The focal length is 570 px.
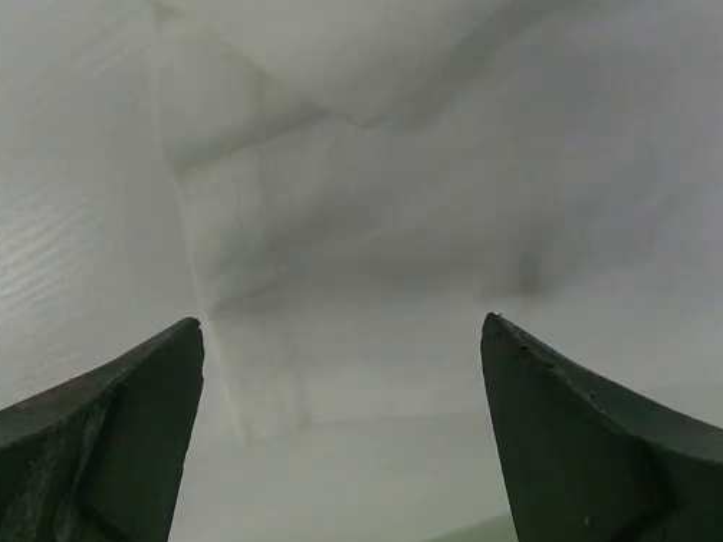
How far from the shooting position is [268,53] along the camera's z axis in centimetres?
11.9

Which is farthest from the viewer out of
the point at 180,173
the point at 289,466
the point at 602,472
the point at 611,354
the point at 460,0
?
the point at 289,466

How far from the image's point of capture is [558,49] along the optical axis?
0.394ft

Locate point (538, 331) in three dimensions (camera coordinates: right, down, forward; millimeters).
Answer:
(53, 18, 170)

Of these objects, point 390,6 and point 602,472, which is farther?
point 390,6

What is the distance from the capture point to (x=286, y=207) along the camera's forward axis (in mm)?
142

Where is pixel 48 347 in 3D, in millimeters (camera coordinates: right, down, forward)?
(-94, 23, 168)

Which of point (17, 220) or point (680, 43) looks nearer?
point (680, 43)

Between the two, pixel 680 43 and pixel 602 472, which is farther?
pixel 680 43

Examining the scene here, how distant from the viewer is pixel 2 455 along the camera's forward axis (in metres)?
0.065

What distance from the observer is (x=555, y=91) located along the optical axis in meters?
0.126

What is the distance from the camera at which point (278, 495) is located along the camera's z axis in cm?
21.9

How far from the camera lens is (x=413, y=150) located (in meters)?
0.133

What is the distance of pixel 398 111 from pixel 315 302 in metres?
0.060

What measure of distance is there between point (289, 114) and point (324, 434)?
116 millimetres

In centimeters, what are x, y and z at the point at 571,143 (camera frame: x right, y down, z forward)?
(5.0, -3.1, 13.3)

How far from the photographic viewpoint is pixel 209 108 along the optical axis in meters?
0.126

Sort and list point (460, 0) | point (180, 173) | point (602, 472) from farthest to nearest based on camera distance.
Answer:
point (180, 173), point (460, 0), point (602, 472)

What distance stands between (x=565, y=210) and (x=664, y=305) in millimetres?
50

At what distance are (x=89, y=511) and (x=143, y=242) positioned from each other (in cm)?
7.8

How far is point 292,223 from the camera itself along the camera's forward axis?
0.475 ft

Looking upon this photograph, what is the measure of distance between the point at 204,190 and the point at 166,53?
0.033 m

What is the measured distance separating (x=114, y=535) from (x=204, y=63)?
92 millimetres
